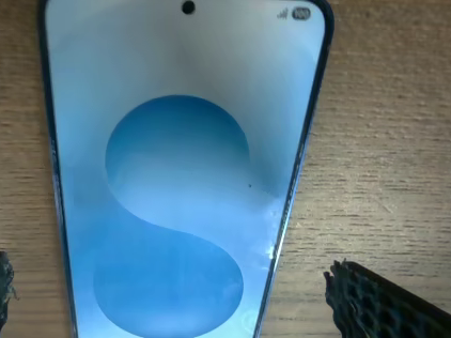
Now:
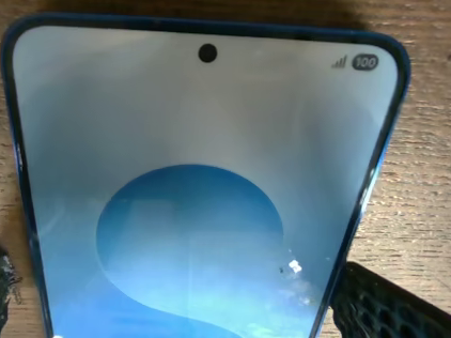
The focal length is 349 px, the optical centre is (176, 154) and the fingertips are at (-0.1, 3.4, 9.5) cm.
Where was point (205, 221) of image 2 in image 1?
[187, 143]
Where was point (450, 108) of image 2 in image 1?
[371, 55]
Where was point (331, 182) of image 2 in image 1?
[281, 111]
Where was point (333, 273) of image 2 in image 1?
[290, 188]
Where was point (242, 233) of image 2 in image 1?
[215, 153]
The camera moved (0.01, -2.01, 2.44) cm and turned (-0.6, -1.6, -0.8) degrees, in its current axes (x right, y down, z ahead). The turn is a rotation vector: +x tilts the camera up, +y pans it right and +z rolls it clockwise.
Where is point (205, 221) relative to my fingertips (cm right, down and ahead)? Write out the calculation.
In image 1: (187, 143)
Lens distortion: small
Corrected for the turn = (187, 143) rotated by (0.6, 1.6, 0.8) degrees = (197, 140)
Disparity in y = 140 − 221 = -81 px
Pixels from centre = 140 − 154 = -14 px
Depth = (focal length × move down − pixels from centre × move ahead) ÷ disparity = (349 × (-2.01) − (-14) × 2.44) ÷ (-81) = (-701.49 − (-34.16)) ÷ (-81) = -667.33 ÷ (-81) = 8.2 cm
Right of the camera = (x − centre x) × depth ÷ focal length = (205 − 176) × 8.2 ÷ 349 = 0.7 cm
Down from the camera = (y − centre y) × depth ÷ focal length = (221 − 154) × 8.2 ÷ 349 = 1.6 cm
From the fingertips = (right, down, depth) − fingertips = (0.7, 1.6, 8.2) − (-0.1, 3.4, 9.5) = (0.8, -1.8, -1.3) cm
Between the fingers? no
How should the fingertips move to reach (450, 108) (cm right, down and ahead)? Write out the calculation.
In image 1: (371, 55)
Lens distortion: small
Corrected for the turn = (371, 55) rotated by (0.6, 1.6, 0.8) degrees = (386, 52)
Disparity in x = 386 − 450 = -64 px
Pixels from centre = 386 − 176 = 210 px
Depth = (focal length × move right − pixels from centre × move ahead) ÷ disparity = (349 × 0.01 − 210 × 2.44) ÷ (-64) = (3.49 − 512.4) ÷ (-64) = -508.91 ÷ (-64) = 8.0 cm
Right of the camera = (x − centre x) × depth ÷ focal length = (450 − 176) × 8.0 ÷ 349 = 6.3 cm
Down from the camera = (y − centre y) × depth ÷ focal length = (108 − 154) × 8.0 ÷ 349 = -1.1 cm
From the fingertips = (right, down, depth) − fingertips = (6.3, -1.1, 8.0) − (-0.1, 3.4, 9.5) = (6.4, -4.5, -1.5) cm
Between the fingers? no
